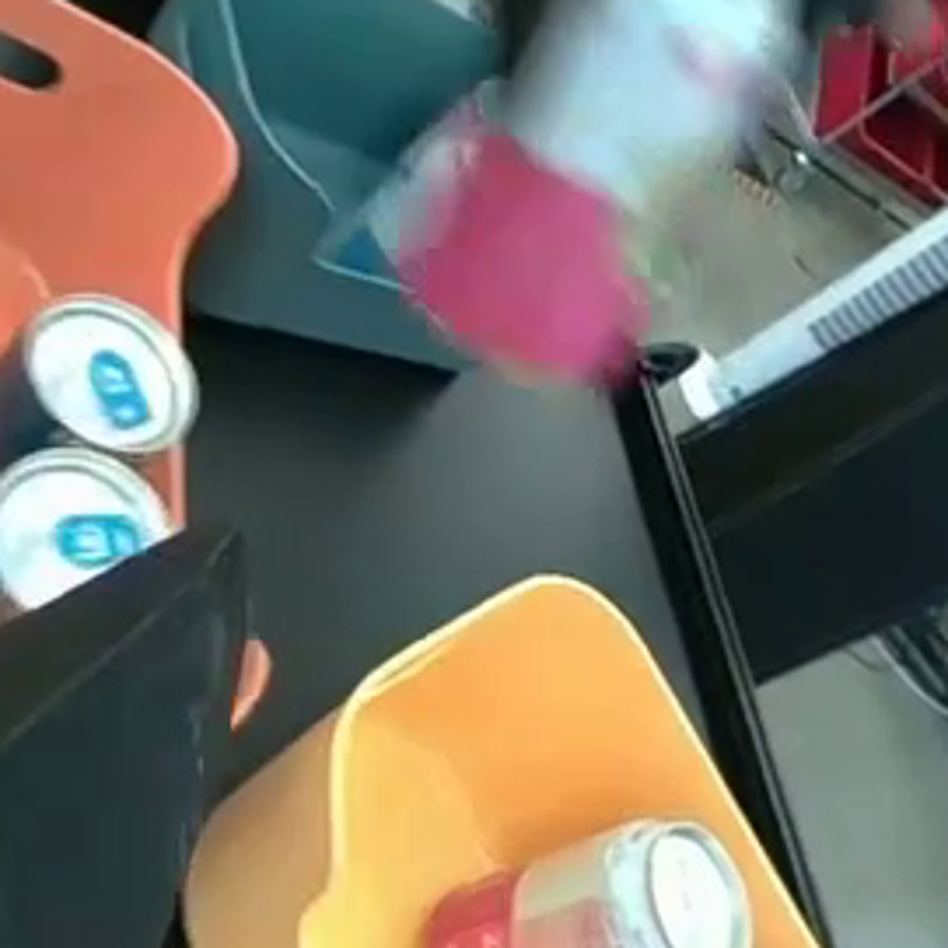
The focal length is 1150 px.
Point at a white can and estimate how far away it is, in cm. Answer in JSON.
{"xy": [603, 928], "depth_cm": 39.4}
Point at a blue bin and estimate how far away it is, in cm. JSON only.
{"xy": [330, 57], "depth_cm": 64.5}
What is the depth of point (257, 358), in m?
0.579
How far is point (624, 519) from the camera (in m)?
0.744
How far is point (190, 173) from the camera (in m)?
0.450
